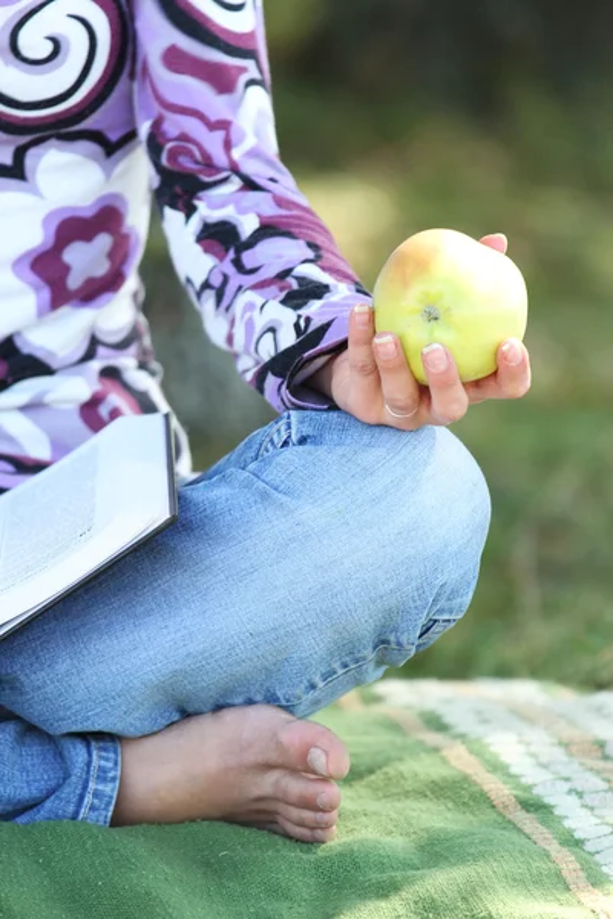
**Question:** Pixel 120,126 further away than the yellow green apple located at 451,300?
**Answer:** Yes

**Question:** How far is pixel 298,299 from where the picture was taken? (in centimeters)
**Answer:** Close to 114.9 centimeters.

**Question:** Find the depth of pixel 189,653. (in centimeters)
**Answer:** Approximately 113.4 centimeters.

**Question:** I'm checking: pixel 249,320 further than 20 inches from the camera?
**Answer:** Yes

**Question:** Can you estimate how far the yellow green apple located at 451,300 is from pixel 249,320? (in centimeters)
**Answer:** About 14.7 centimeters, straight-line.

